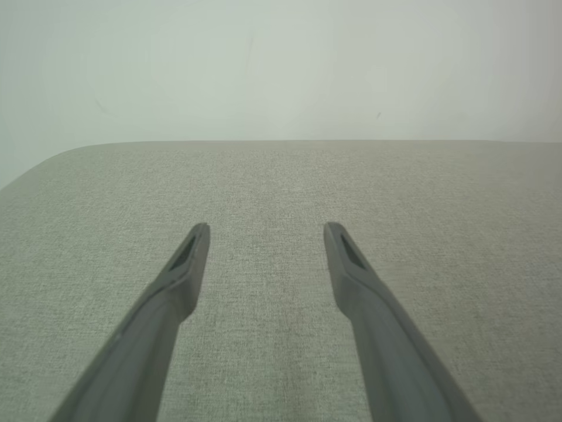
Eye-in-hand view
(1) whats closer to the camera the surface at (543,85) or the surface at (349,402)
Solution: The surface at (349,402)
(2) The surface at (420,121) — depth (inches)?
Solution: Approx. 25.3 in
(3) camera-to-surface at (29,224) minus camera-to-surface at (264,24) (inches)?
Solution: Approx. -10.7 in
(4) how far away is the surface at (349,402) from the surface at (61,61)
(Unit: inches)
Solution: Approx. 29.0 in
